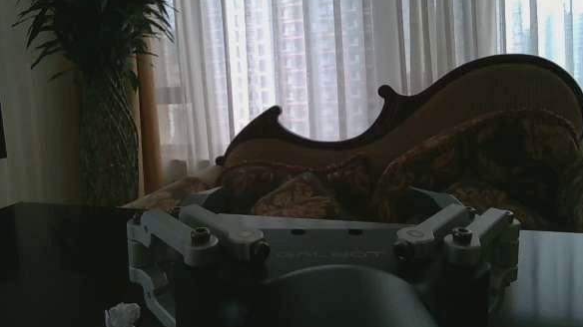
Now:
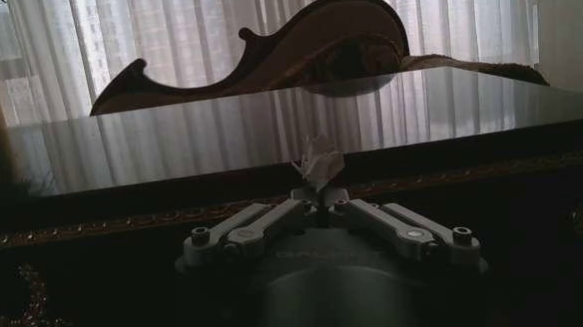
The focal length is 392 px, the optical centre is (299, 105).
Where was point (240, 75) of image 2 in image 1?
[373, 136]
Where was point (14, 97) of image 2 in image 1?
[170, 119]
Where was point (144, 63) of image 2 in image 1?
[279, 109]
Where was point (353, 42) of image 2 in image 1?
[515, 119]
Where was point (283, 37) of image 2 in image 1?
[427, 100]
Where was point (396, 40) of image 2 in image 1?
[574, 120]
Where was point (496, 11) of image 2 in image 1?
out of view
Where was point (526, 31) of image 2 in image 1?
out of view
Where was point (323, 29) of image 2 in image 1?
[477, 96]
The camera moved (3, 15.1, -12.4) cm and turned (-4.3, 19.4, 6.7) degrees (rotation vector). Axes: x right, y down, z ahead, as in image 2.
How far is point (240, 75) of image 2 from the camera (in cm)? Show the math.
Match in image 1: (373, 136)
Lens distortion: small
Without the rotation = (373, 136) rotated by (4.3, -19.4, -6.7) degrees = (241, 105)
Shift in y = 105 - 75 = 30 px
Pixels from centre = 105 - 105 = 0 px
Depth = (focal length * move down - pixels from centre * move ahead) / shift = (392 * 15.1 - 0 * (-12.4)) / 30 = (5919.2 - 0) / 30 = 5919.2 / 30 = 197.3 cm
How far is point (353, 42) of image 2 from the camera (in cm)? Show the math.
Match in image 1: (515, 119)
Lens distortion: small
Without the rotation = (515, 119) rotated by (4.3, -19.4, -6.7) degrees = (363, 74)
Shift in y = 74 - 42 = 32 px
Pixels from centre = 74 - 105 = -31 px
Depth = (focal length * move down - pixels from centre * move ahead) / shift = (392 * 15.1 - (-31) * (-12.4)) / 32 = (5919.2 - 384.4) / 32 = 5534.8 / 32 = 173.0 cm
